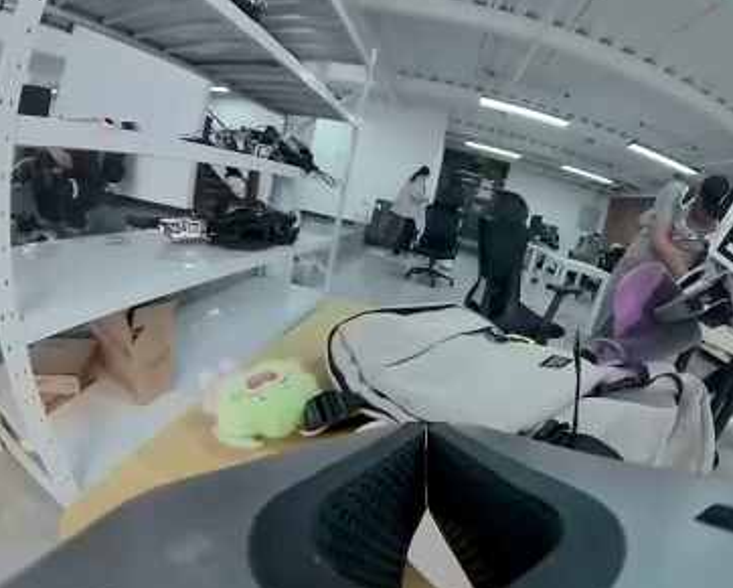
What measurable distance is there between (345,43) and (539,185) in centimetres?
396.2

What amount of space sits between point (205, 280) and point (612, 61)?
342.0 centimetres

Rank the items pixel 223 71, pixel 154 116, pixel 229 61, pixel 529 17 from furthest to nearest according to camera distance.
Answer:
pixel 154 116
pixel 529 17
pixel 223 71
pixel 229 61

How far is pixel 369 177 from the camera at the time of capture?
5.44 metres

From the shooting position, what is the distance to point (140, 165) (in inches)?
138.72

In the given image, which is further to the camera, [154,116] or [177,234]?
[154,116]

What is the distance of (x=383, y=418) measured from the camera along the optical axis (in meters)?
0.28

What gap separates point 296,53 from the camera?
72.39 inches

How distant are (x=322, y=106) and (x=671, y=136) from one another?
4.51 metres

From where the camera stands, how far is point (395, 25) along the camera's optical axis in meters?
2.64

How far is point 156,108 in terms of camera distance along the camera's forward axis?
131.72 inches

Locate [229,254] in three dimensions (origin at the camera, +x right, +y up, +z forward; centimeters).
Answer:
(-55.5, 15.4, 121.4)

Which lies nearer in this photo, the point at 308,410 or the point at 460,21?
the point at 308,410

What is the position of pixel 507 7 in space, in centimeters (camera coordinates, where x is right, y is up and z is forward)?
(112.0, 249.8, 184.1)

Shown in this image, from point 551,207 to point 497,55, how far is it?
256.0 centimetres

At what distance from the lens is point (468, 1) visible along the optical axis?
6.345ft

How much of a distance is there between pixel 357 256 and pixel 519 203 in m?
3.12

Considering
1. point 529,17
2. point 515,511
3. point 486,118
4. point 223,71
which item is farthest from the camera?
point 486,118

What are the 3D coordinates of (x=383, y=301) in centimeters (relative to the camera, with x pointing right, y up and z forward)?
(16.2, -6.9, 294.7)

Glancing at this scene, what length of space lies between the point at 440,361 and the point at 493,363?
6.4 centimetres

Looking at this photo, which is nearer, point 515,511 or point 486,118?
point 515,511

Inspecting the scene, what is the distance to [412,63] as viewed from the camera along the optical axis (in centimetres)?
350.8

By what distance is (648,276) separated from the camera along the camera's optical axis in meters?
0.31
